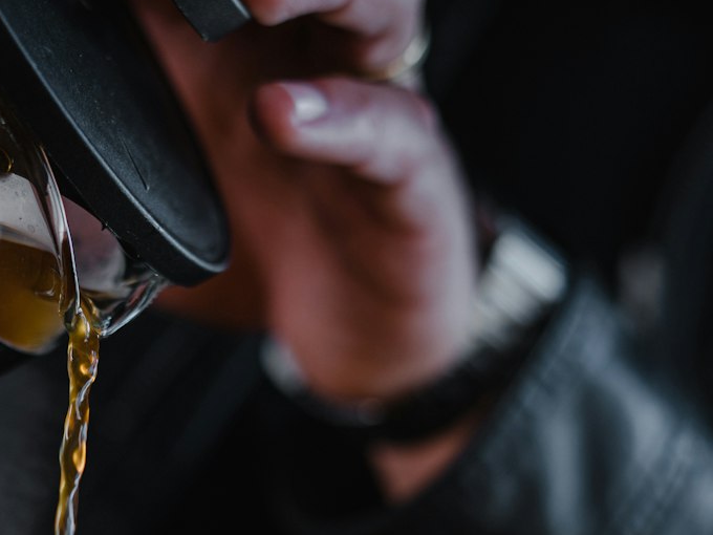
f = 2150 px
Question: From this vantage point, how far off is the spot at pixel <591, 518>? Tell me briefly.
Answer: Its depth is about 48.4 centimeters.

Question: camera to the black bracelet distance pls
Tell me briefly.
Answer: Estimated at 49.3 centimeters.

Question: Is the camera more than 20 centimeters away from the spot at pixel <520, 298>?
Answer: yes

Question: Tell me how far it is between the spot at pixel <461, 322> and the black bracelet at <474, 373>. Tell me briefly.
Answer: Approximately 1.9 centimeters.

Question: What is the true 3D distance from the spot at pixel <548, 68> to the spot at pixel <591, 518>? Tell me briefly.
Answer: It's about 18.5 centimeters.

